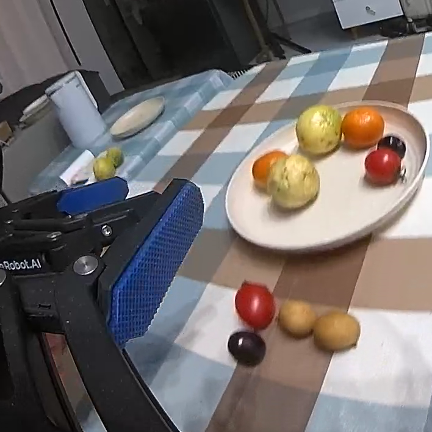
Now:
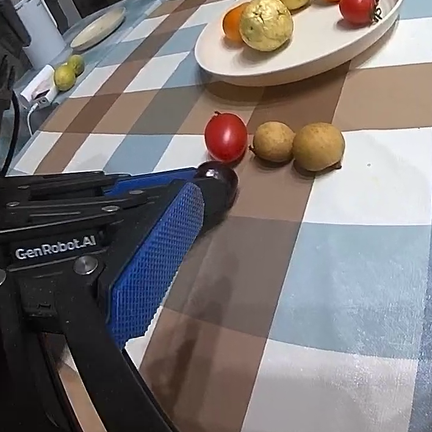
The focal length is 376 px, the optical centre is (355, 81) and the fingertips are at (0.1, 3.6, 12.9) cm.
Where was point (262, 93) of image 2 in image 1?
[288, 257]
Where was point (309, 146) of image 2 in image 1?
[327, 335]
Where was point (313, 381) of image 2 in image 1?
out of view
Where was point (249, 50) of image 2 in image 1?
[277, 204]
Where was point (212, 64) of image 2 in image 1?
[242, 221]
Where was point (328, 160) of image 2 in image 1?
[344, 344]
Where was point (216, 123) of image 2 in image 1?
[245, 292]
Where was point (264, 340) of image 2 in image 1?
out of view
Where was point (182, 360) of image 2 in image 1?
out of view
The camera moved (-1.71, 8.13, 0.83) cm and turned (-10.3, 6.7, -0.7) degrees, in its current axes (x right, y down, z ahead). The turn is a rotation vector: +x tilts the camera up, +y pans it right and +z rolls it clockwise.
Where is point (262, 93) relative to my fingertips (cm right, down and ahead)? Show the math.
In image 1: (288, 257)
Lens distortion: too large to triangulate
Depth: about 29.3 cm
Right of the camera: about -7.5 cm
Down from the camera: about 0.9 cm
From the fingertips = (right, down, depth) - fingertips = (-7.5, 0.9, 29.3) - (0.1, 3.6, 12.9) = (-7.6, -2.7, 16.4) cm
If I closed now, would that point be between the fingertips? no
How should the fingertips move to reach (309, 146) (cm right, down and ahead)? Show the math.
In image 1: (327, 335)
Lens distortion: too large to triangulate
Depth: about 20.3 cm
Right of the camera = (x - centre x) * depth / focal length = (309 - 355) * 20.3 / 376 = -2.5 cm
Down from the camera = (y - centre y) * depth / focal length = (146 - 81) * 20.3 / 376 = 3.5 cm
From the fingertips = (right, down, depth) - fingertips = (-2.5, 3.5, 20.3) - (0.1, 3.6, 12.9) = (-2.6, -0.1, 7.4) cm
If I closed now, would that point be between the fingertips? no
